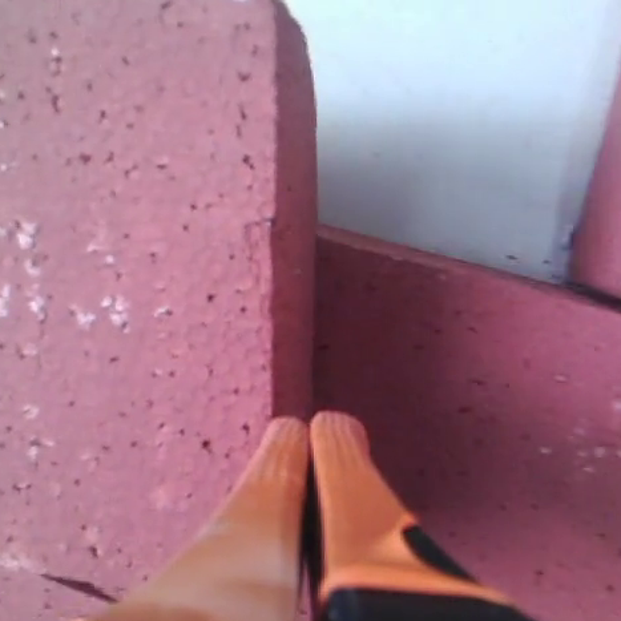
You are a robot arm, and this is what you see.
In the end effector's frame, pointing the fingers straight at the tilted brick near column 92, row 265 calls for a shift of 4.3 cm to the left and 3.2 cm up.
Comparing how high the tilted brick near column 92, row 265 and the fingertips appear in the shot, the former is higher.
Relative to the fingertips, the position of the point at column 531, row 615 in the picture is lower.
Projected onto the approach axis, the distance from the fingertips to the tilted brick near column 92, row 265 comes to 2.0 cm.
